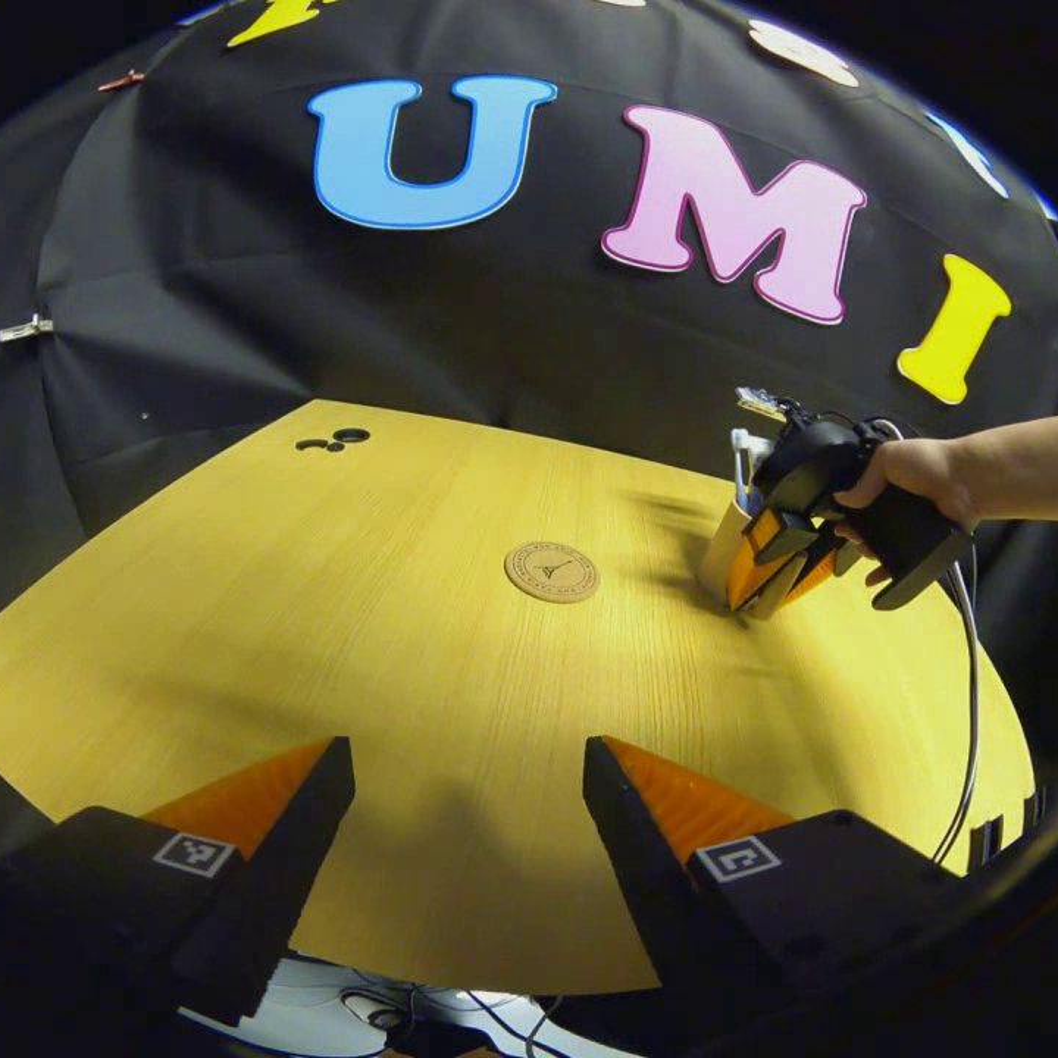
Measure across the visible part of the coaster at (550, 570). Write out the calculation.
True size ≈ 9.4 cm
Edges: (504, 558), (597, 585)
Size in the image = √((597 - 504)² + (585 - 558)²) = 97 px
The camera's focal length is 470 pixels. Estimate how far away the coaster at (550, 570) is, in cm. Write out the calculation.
Depth = focal length · true size / size in the image = 470 · 9.4 / 97 = 45.5 cm
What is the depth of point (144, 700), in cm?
24.9
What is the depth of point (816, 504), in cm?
28.1
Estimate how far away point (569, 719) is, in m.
0.298
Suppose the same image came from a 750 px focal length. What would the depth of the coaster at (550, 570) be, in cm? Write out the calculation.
Depth = focal length · true size / size in the image = 750 · 9.4 / 97 = 72.7 cm
